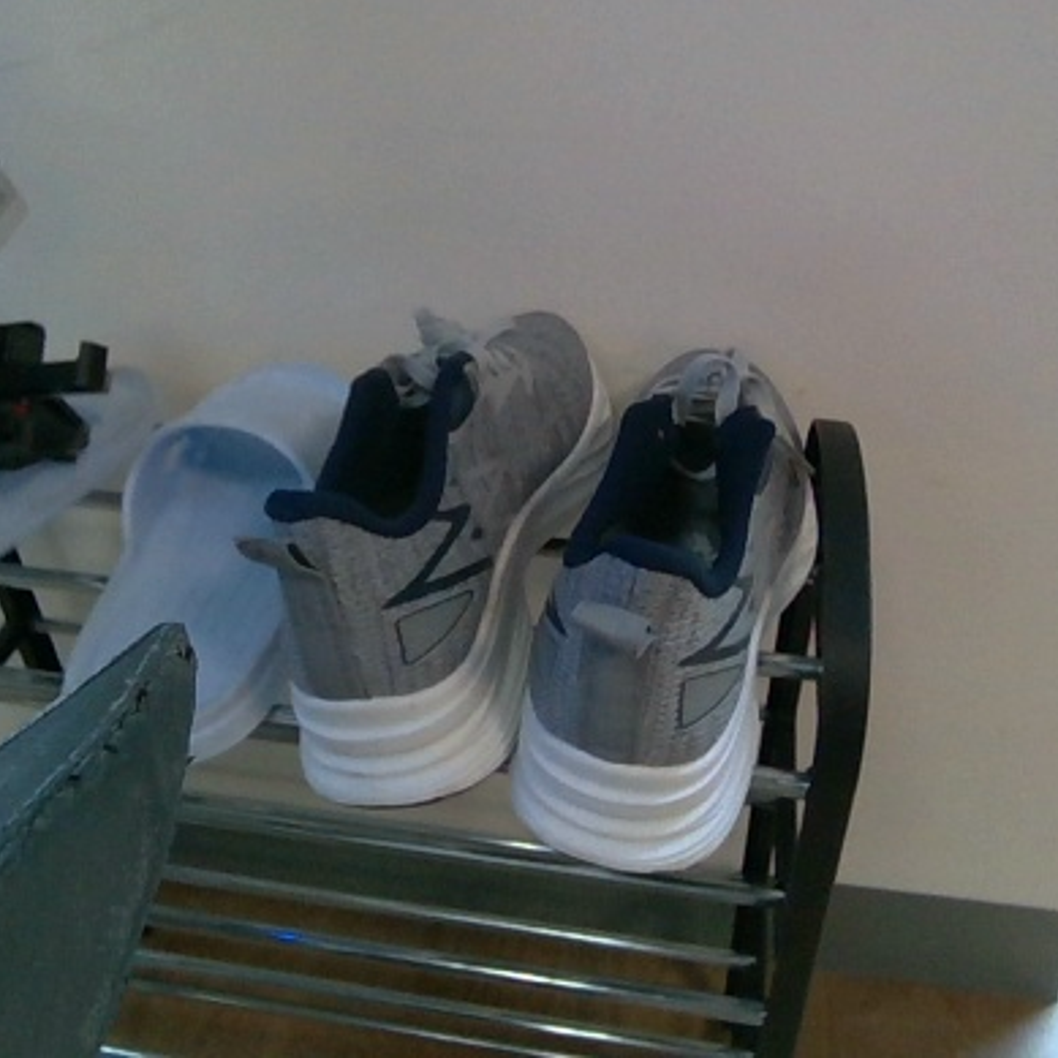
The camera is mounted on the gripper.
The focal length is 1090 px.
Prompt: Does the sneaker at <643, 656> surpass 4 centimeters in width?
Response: yes

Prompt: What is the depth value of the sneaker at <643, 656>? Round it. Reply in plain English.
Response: Around 32 centimeters.

